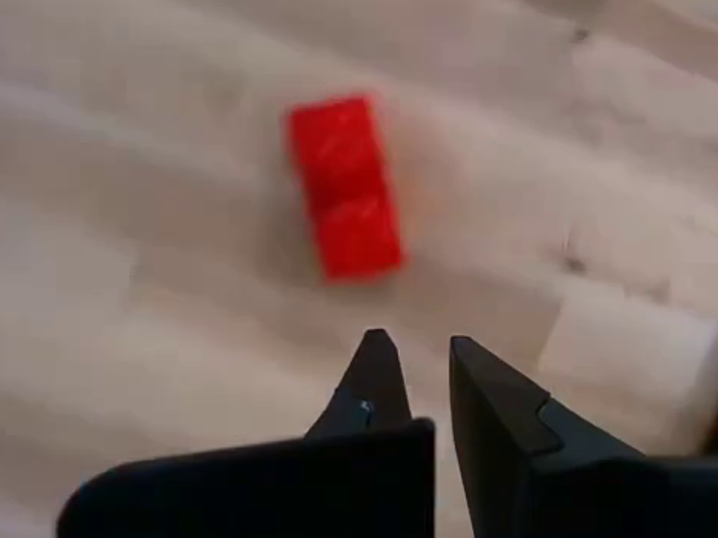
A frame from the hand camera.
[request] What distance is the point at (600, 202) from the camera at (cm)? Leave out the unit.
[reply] 19.4
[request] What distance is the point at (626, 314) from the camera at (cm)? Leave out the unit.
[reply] 20.2
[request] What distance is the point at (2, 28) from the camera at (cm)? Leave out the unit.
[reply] 19.4
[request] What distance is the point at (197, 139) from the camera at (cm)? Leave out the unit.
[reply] 19.8
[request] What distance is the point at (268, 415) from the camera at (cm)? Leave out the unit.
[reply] 21.8
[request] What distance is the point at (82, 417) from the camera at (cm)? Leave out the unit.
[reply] 22.1
